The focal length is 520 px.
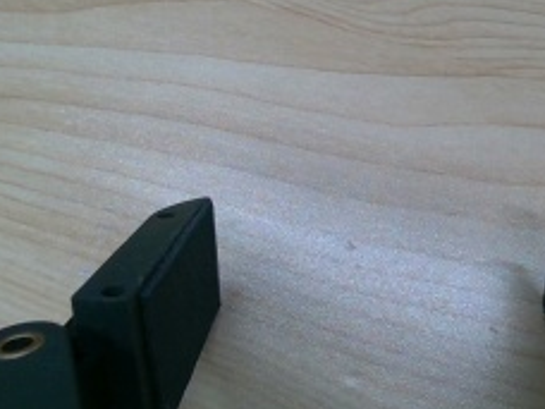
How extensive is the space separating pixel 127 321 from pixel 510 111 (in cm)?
12.7

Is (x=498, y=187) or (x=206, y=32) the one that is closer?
(x=498, y=187)

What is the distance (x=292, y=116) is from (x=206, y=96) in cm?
2.7

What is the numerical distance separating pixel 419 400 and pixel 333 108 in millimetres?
85

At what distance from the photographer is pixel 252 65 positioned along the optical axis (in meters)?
0.165

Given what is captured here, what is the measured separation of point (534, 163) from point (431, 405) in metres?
0.074

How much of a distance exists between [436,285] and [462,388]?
25mm

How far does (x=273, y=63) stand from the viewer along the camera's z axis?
164 millimetres

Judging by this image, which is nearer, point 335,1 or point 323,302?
point 323,302

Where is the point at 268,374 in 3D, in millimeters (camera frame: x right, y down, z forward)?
(-1, 40, 121)

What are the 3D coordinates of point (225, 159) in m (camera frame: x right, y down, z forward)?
(-0.012, -0.013, 0.150)

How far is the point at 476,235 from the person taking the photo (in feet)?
0.433

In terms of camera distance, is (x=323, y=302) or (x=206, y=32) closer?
(x=323, y=302)

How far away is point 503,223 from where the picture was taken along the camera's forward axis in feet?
0.436

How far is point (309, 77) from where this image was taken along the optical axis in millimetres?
161

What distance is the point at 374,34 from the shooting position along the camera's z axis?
166 millimetres

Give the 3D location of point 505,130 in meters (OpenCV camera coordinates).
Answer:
(0.069, -0.022, 0.146)

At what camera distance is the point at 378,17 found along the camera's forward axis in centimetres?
16.9

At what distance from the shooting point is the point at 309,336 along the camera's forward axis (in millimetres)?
124

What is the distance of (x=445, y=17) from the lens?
0.167m

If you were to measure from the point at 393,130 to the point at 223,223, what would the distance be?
56 millimetres
